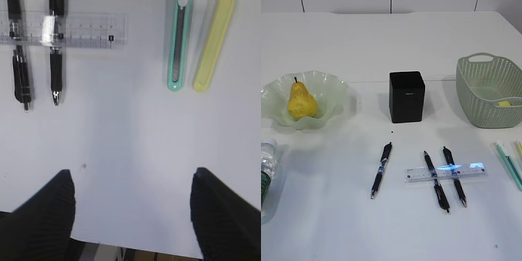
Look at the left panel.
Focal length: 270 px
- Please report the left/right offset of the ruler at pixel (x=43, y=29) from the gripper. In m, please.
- Left by 0.086 m.
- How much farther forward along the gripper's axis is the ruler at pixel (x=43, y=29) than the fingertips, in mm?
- 190 mm.
